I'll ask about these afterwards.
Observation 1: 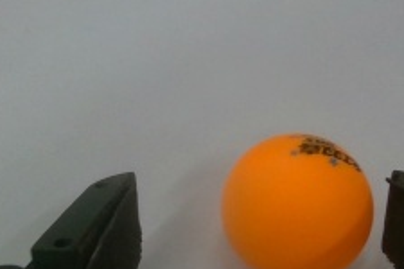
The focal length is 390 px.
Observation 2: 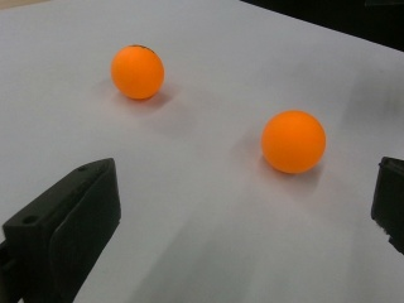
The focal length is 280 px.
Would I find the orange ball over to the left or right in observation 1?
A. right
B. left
A.
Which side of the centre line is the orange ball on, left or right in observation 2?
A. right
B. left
A.
